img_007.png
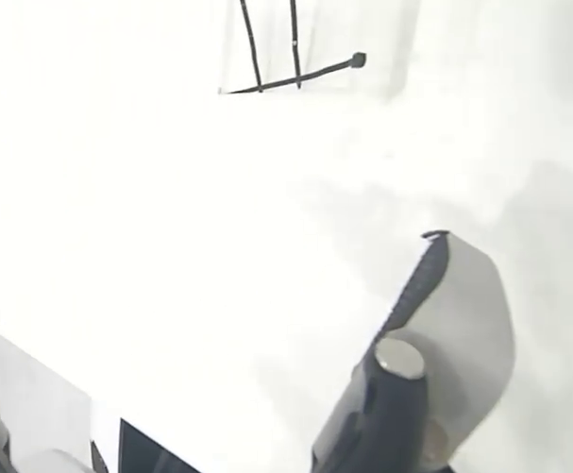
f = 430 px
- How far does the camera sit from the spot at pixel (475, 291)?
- 3.8 in
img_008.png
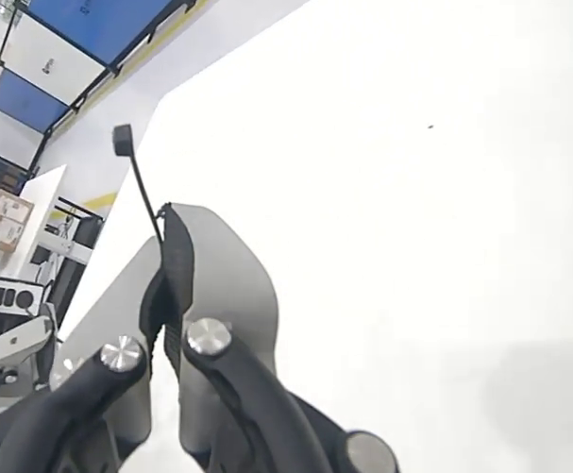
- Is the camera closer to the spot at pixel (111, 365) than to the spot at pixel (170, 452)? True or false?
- true
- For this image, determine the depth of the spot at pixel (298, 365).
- 12.4 in
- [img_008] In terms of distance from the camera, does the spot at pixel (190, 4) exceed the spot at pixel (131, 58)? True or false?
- false
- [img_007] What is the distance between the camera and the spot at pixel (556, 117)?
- 6.8 in
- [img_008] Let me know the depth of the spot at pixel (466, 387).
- 9.3 in
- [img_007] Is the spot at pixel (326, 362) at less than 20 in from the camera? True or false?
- true
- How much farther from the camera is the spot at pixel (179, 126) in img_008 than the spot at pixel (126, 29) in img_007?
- 14.5 in
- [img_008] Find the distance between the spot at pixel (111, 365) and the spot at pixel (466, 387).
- 8.2 in
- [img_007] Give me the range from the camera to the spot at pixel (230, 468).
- 10.5 in
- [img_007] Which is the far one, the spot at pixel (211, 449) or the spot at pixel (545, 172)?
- the spot at pixel (211, 449)
